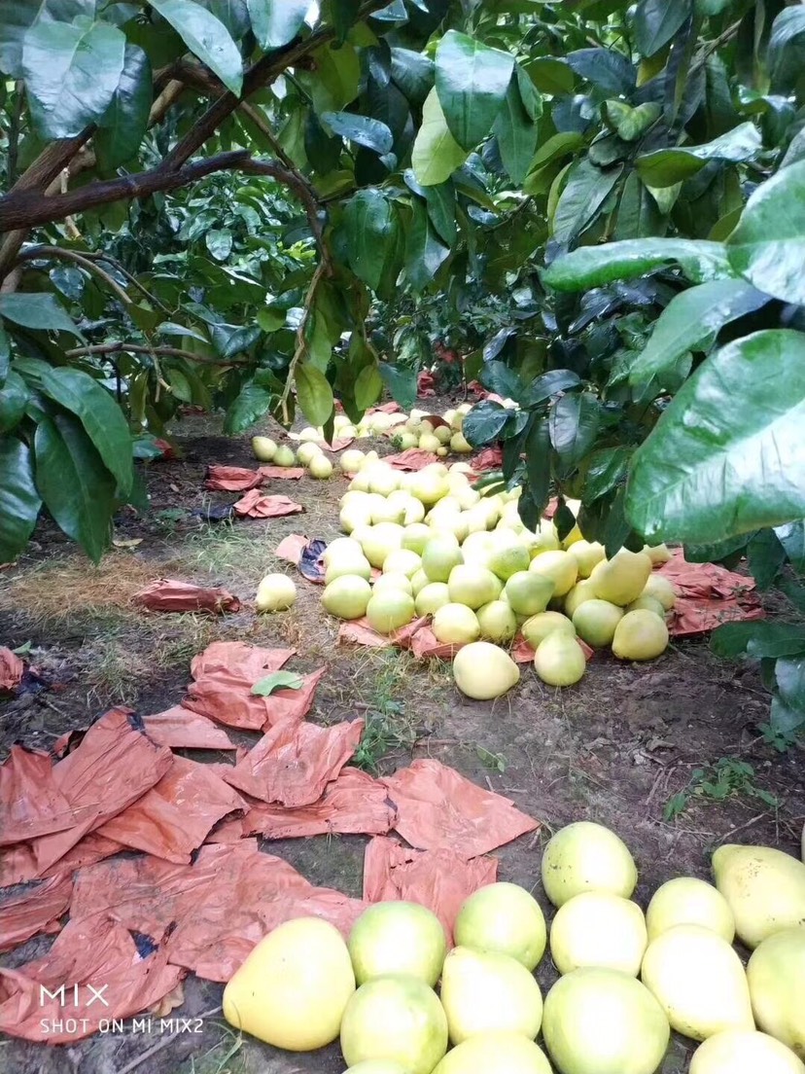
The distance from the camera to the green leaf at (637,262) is 0.53m.
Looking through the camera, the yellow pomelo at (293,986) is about 0.92m away.
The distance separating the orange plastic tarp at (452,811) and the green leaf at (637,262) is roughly 0.88m.
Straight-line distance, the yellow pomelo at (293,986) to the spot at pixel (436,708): 0.63m.
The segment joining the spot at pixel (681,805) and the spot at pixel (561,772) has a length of 0.17m.
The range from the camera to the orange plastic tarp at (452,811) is 1.23m.
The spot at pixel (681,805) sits 1.23m from the camera.
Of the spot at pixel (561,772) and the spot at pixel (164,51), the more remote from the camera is the spot at pixel (561,772).
